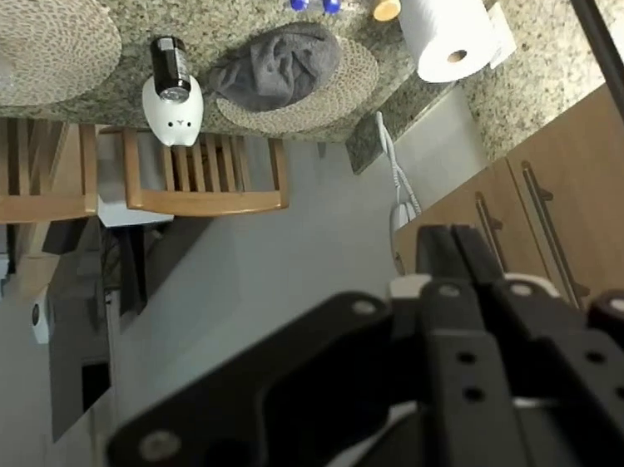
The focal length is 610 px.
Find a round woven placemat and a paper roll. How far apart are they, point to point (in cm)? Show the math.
Round woven placemat: pixel (47, 24), depth: about 103.5 cm
Paper roll: pixel (40, 307), depth: about 326.2 cm
Offset across the image: about 140.2 cm
Depth offset = 326.2 - 103.5 = 222.7 cm
Total distance = sqrt(offset across the image^2 + depth offset^2) = sqrt(140.2^2 + 222.7^2) = 263.2 cm
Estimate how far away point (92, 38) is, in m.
1.093
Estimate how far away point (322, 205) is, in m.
1.808
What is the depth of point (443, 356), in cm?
9.8
